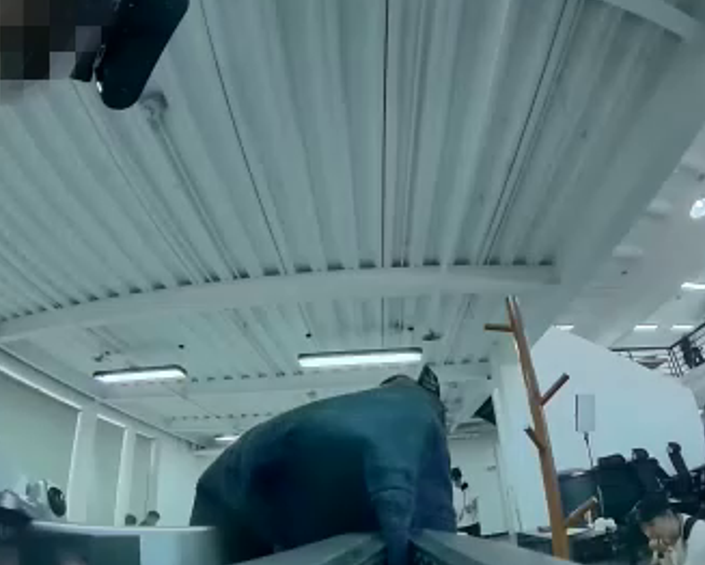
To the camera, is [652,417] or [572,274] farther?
[652,417]

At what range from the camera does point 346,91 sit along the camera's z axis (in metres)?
1.599

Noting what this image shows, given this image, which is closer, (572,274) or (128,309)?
(572,274)

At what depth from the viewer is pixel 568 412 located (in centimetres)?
336.0

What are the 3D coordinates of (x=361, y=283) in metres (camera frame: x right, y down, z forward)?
(0.064, 0.005, 2.526)

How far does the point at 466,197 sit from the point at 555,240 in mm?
857

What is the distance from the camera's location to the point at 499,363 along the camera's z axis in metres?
3.668

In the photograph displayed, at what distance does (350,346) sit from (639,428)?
4236mm

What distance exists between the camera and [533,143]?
1.729 m

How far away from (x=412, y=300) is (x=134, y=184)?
89.57 inches

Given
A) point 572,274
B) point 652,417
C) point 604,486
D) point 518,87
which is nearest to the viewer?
point 518,87

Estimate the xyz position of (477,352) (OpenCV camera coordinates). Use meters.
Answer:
(1.559, 0.827, 3.818)

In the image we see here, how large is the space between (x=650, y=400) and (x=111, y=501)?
344.13 inches

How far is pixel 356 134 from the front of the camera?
5.823 feet

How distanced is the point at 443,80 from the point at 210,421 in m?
5.239

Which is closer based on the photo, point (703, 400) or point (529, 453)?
point (529, 453)

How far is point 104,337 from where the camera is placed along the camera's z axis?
10.527 feet

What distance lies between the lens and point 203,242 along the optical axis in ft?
7.720

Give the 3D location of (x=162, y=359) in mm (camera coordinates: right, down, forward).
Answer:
(-2321, 805, 3694)

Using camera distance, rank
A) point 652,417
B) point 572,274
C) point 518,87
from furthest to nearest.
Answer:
1. point 652,417
2. point 572,274
3. point 518,87

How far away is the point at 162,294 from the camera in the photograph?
2.676 meters

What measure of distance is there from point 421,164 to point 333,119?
1.796 feet

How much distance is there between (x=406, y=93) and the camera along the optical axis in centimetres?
159.4
